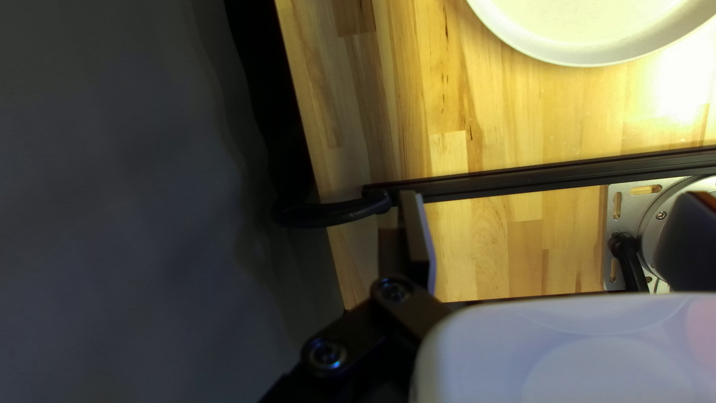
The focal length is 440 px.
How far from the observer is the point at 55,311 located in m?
0.270

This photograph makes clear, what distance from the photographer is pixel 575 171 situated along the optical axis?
0.405m

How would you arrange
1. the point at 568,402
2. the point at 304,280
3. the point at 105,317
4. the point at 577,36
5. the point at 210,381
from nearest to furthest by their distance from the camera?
the point at 568,402, the point at 105,317, the point at 577,36, the point at 210,381, the point at 304,280

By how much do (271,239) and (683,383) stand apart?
20.18 inches

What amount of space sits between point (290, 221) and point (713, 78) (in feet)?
1.277

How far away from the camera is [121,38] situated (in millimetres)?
349

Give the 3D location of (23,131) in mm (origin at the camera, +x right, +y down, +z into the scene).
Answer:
(-200, -42, 264)

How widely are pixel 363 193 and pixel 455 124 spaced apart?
0.368 feet

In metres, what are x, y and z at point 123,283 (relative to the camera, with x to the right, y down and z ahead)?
(-0.173, 0.061, 0.321)

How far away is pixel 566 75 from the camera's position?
37.8 centimetres

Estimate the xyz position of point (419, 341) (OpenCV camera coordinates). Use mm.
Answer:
(13, 28, 87)

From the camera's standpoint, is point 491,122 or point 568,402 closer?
point 568,402

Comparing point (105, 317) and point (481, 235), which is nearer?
point (105, 317)

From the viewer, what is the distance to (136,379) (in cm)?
32.2

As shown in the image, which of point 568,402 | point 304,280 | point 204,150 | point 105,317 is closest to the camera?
point 568,402

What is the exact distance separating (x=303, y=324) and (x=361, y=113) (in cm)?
33.0

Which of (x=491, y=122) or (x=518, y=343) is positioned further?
(x=491, y=122)

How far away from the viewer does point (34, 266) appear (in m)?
0.260

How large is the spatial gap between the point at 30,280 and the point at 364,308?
248mm

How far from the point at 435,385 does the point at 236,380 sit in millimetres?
429

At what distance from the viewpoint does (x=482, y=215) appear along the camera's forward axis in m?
0.437

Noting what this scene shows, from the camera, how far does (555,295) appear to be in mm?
467

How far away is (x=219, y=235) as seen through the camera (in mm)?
444
